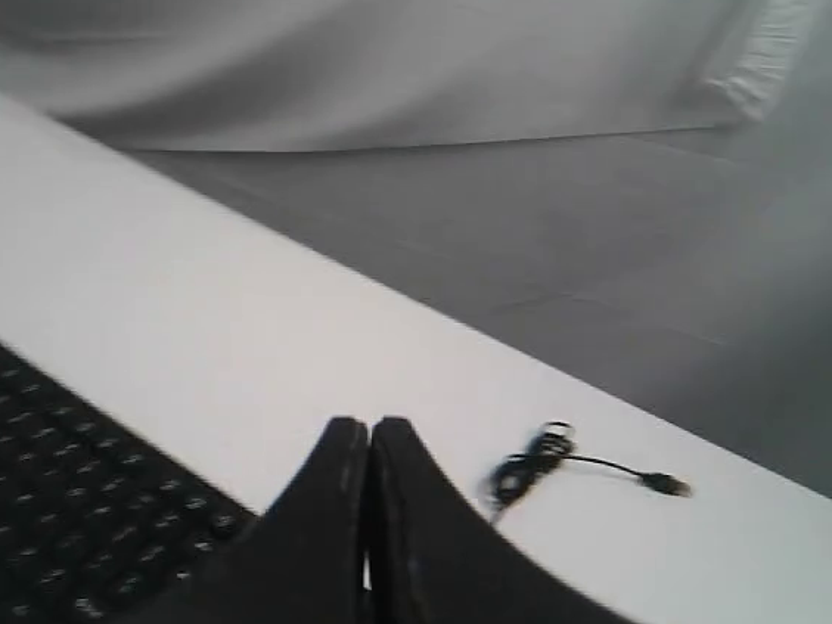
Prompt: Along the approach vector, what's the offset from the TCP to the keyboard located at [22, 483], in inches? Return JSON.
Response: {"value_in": 8.6}

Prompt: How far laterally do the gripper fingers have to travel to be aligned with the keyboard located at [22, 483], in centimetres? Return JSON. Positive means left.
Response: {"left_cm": 17.0}

